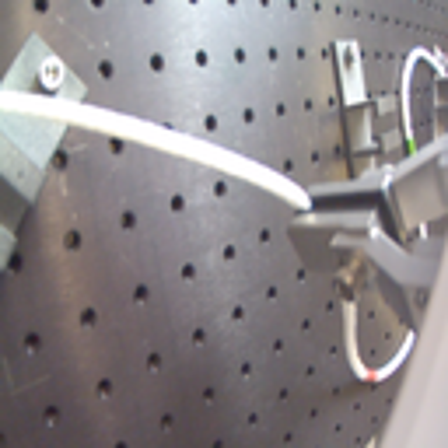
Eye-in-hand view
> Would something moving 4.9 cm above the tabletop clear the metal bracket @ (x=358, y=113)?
yes
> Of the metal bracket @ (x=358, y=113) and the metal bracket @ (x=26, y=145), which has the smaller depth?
the metal bracket @ (x=26, y=145)
